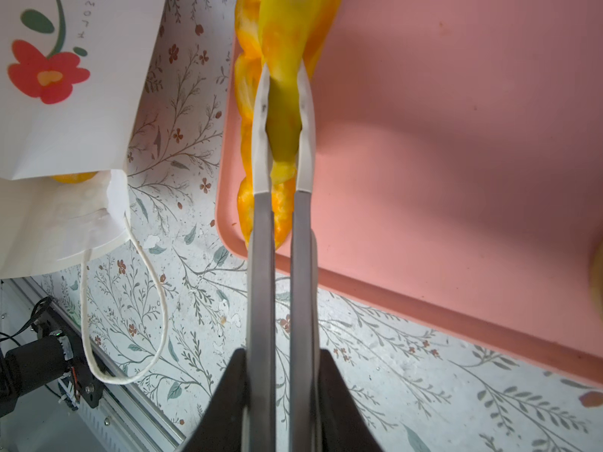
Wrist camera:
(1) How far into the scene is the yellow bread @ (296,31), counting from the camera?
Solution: Roughly 12 cm
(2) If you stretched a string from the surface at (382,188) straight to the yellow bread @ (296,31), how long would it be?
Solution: Roughly 10 cm
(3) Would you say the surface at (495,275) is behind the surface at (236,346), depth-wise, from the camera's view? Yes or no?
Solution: No
